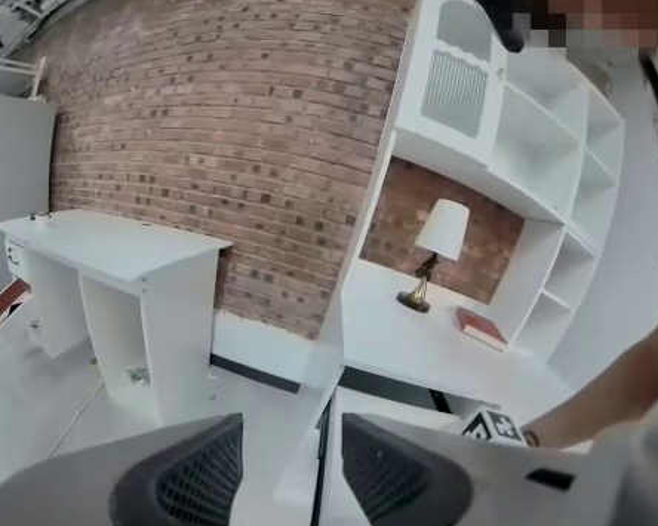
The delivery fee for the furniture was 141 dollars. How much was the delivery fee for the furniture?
The delivery fee was 141 dollars.
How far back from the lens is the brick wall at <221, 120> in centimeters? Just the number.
88.8
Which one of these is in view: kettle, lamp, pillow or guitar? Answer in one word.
Lamp
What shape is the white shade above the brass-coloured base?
The shade is a tapered cylinder, narrower at the top than at the bottom.
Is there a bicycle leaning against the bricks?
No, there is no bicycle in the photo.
